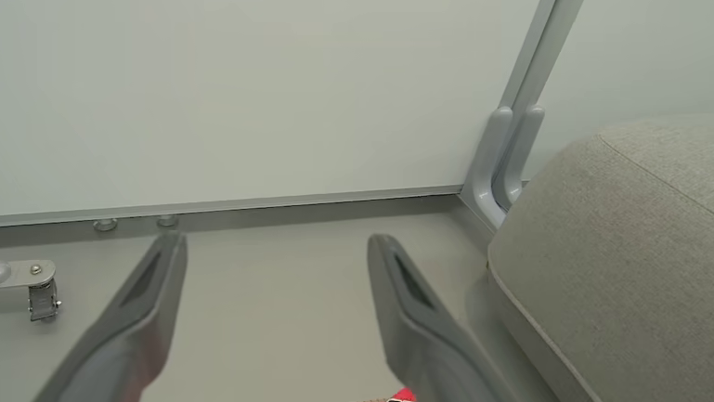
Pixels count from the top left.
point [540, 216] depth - 61.2 cm.
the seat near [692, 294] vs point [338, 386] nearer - The seat near [692, 294].
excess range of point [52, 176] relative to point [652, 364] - 14.7 cm.
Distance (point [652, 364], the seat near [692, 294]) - 7.9 cm.
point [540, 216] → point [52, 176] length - 69.4 cm.
